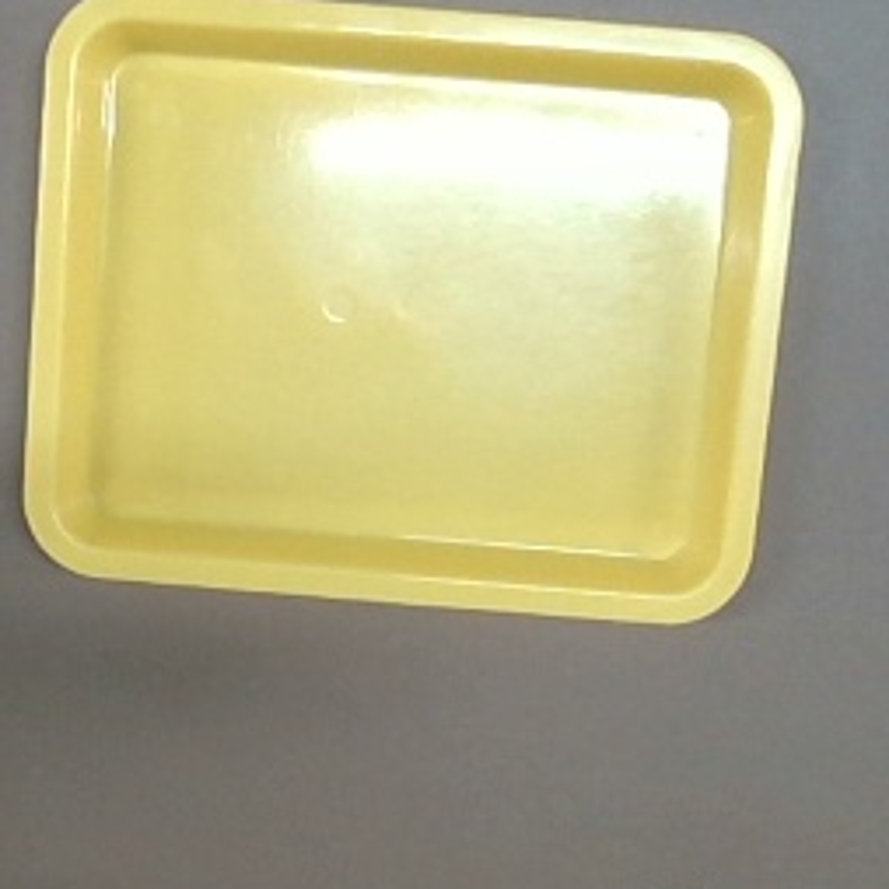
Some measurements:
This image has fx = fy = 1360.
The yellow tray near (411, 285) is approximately 32.9 cm in width.
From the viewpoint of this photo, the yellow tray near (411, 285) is 62.8 cm away.
